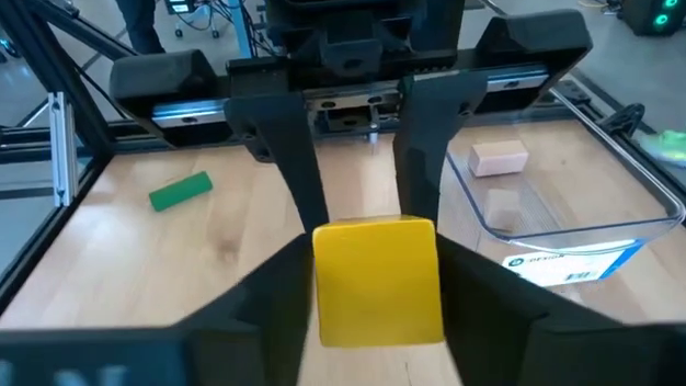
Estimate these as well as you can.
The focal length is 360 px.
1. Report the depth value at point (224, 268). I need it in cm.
about 36.9 cm
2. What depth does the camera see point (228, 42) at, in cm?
about 283.9 cm
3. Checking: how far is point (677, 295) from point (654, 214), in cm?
about 10.4 cm
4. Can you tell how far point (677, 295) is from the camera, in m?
about 0.319 m
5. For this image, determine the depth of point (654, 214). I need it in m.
about 0.386 m
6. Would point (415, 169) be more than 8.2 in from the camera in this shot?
nope
